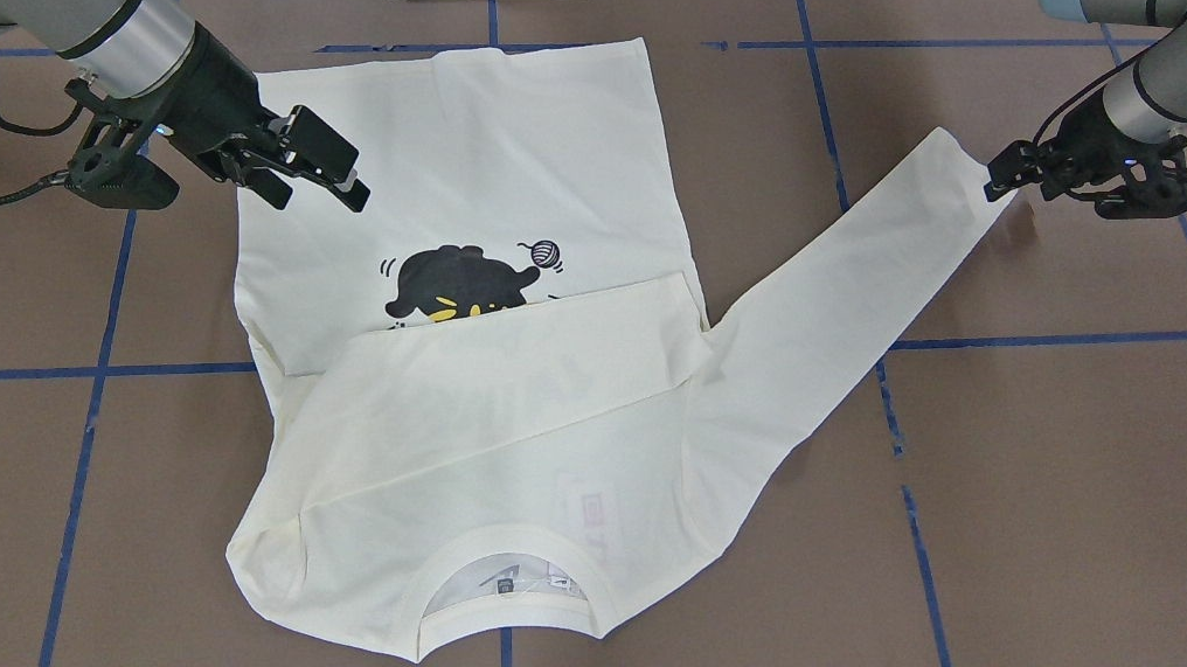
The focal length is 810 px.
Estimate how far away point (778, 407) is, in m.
0.82
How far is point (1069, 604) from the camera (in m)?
0.76
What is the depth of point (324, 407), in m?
0.77
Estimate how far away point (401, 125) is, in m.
0.94
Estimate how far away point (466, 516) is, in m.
0.77
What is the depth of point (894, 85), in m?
1.01
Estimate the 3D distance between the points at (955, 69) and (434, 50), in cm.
65.6
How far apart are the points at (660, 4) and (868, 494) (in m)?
0.64
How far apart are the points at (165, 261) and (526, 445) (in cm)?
43.4
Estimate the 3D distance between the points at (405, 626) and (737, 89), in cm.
70.3
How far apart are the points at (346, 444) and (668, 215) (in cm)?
42.2
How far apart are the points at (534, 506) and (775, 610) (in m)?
0.24
